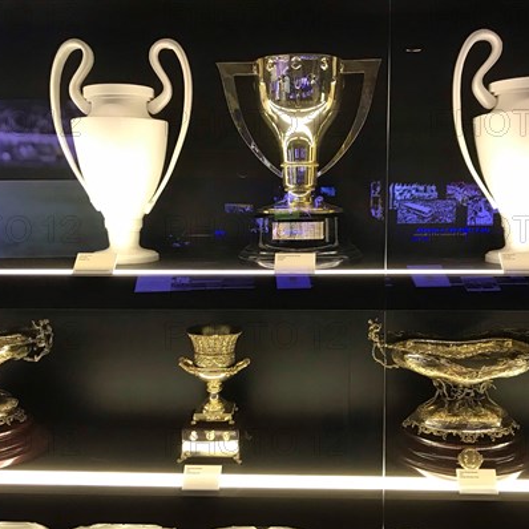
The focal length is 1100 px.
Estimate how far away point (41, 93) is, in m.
3.863
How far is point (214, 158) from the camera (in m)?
3.833
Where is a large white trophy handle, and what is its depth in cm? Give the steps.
Position in the image: (477, 93)
Endpoints: (479, 29), (492, 206)
Size in pixels = sqrt((492 - 479)^2 + (206 - 29)^2) = 177 px
True size ≈ 54.8 cm
Depth = focal length * true size / size in pixels = 1100 * 54.8 / 177 = 340.6 cm
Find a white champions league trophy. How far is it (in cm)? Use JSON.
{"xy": [525, 137], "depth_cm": 329.7}
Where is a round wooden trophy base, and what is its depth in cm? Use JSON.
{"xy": [452, 447], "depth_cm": 343.2}
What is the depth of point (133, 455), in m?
3.602
